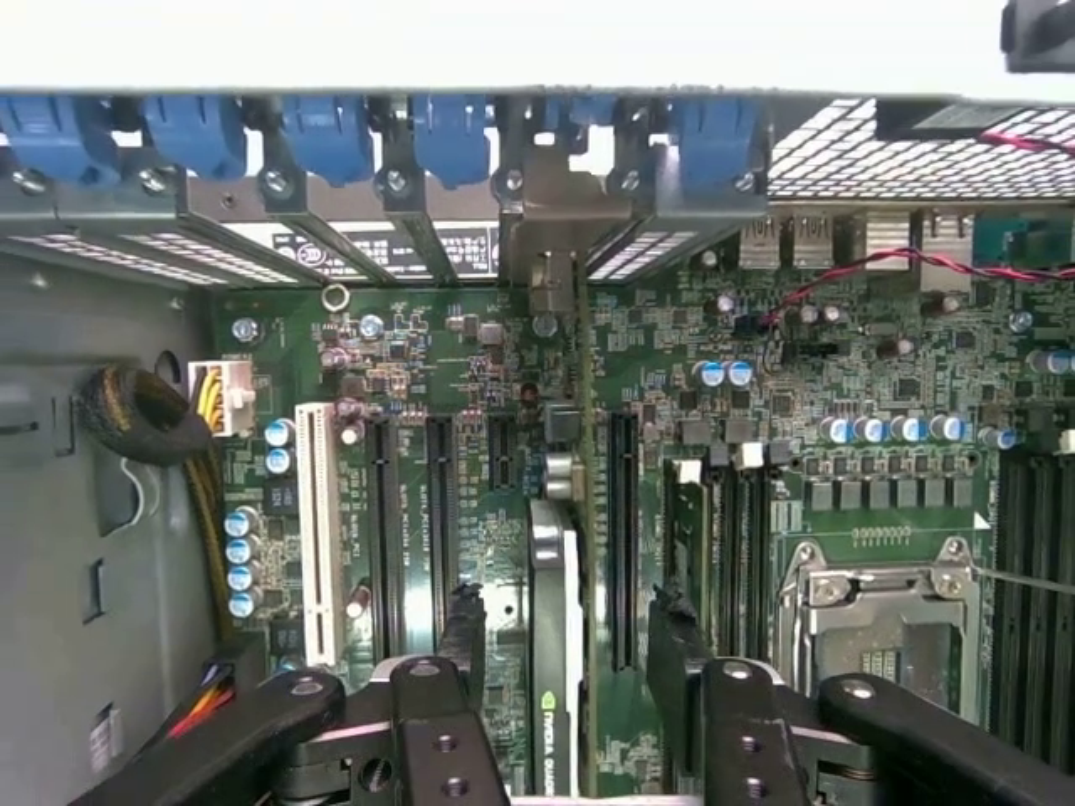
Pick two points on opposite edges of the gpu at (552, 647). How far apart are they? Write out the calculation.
Real size ~ 1.2 cm
Edge pixels: (531, 647), (582, 647)
Apparent size = 582 - 531 = 51 px
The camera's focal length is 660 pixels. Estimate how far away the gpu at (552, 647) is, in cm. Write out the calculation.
Depth = focal length * real size / apparent size = 660 * 1.2 / 51 = 15.5 cm
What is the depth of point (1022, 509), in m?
0.238
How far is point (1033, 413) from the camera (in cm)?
23.3
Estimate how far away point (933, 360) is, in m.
0.234
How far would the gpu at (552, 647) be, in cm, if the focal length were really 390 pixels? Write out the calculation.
Depth = focal length * real size / apparent size = 390 * 1.2 / 51 = 9.2 cm
